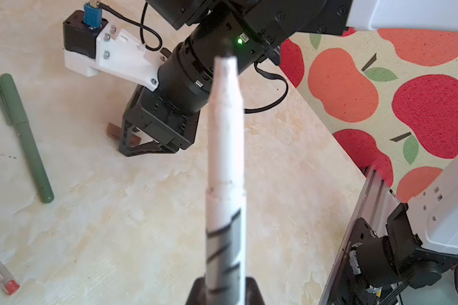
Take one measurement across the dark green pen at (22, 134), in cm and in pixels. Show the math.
True size ≈ 13.5 cm
Opposite edges: (1, 75), (46, 202)
Apparent size = sqrt((46 - 1)^2 + (202 - 75)^2) = 135 px
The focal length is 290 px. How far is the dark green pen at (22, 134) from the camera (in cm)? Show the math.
Distance from the camera = focal length * true size / apparent size = 290 * 13.5 / 135 = 29.0 cm
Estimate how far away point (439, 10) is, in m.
0.183
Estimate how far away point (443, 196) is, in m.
0.345
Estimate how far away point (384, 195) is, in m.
0.689
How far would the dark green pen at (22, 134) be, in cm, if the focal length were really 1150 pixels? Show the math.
Distance from the camera = focal length * true size / apparent size = 1150 * 13.5 / 135 = 115.0 cm
